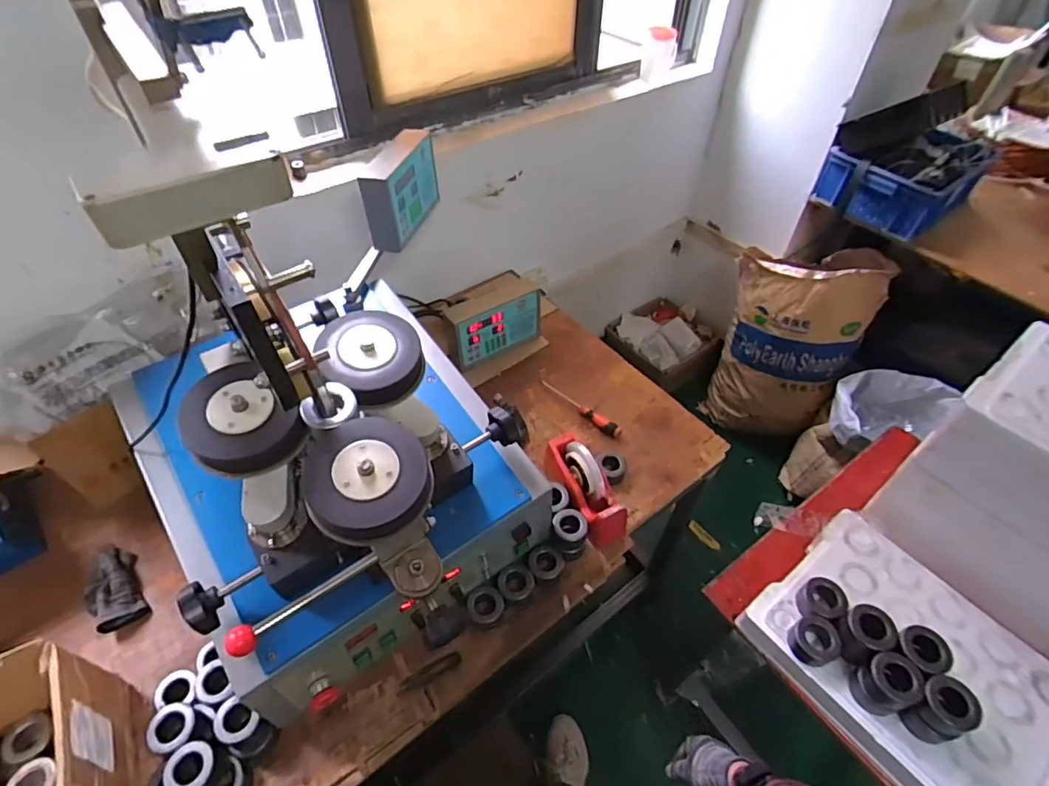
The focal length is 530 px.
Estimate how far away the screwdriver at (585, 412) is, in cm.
117.4
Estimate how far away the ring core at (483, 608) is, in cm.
88.4
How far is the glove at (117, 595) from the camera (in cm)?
90.1
